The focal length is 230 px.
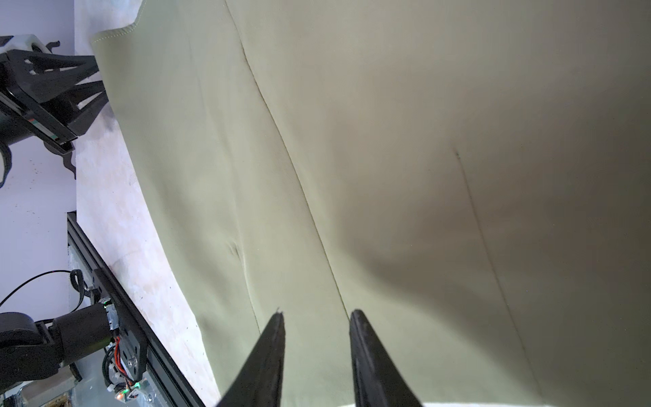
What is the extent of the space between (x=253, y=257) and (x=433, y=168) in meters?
0.14

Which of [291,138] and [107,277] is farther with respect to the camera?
[107,277]

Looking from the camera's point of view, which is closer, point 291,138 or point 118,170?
point 291,138

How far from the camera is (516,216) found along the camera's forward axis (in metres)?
0.10

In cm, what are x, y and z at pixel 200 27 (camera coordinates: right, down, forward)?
(-10.3, -13.9, 19.9)

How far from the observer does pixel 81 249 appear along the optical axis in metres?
0.49

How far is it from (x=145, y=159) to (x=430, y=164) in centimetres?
31.7

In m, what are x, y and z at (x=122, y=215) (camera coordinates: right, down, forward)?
(-0.300, 0.025, 0.348)

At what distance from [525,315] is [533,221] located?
0.04 metres

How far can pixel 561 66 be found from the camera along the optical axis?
8.7 cm

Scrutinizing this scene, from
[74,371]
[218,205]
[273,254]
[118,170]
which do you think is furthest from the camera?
[74,371]

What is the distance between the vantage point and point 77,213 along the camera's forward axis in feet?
1.62

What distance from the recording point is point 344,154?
13.7 cm

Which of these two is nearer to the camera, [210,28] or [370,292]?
[370,292]

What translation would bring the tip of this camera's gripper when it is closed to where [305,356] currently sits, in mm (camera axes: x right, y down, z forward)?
(-11, 57, 72)

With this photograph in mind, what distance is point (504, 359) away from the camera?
0.338 feet

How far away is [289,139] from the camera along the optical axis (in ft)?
0.52

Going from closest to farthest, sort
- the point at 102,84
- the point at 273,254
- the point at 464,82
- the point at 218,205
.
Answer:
the point at 464,82
the point at 273,254
the point at 218,205
the point at 102,84

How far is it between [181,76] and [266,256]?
0.18m

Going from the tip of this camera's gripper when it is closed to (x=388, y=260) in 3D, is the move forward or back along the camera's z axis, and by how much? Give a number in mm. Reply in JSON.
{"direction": "forward", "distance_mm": 34}

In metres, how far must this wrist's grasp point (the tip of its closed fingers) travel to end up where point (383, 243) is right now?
0.06

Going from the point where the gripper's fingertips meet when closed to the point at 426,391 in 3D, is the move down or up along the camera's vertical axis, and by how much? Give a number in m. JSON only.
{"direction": "down", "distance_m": 0.046}

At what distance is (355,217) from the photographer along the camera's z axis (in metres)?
0.14

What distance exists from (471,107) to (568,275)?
74 mm

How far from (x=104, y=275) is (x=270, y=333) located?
1.615 feet

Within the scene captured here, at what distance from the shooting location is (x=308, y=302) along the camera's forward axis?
0.16 m

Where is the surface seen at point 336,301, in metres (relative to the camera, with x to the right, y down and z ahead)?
(0.012, 0.063, 0.150)
